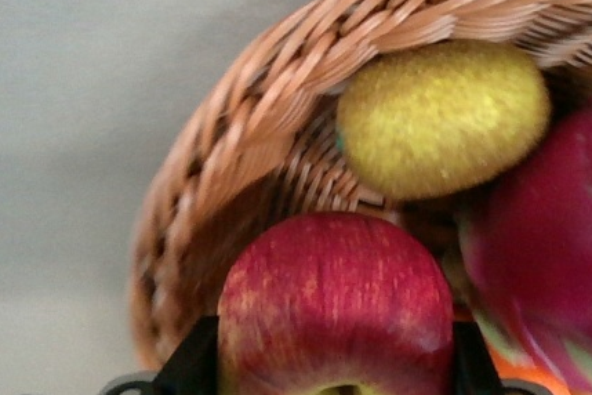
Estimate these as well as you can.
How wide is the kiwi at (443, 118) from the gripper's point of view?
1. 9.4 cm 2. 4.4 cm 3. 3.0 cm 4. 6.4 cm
2
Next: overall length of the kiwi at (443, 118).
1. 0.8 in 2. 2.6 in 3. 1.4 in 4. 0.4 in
2
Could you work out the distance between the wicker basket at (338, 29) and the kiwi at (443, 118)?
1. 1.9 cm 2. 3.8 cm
2
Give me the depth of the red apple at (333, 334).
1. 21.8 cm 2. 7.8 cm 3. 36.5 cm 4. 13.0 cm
4
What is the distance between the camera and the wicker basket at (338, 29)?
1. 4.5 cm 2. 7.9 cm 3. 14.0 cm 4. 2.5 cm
3
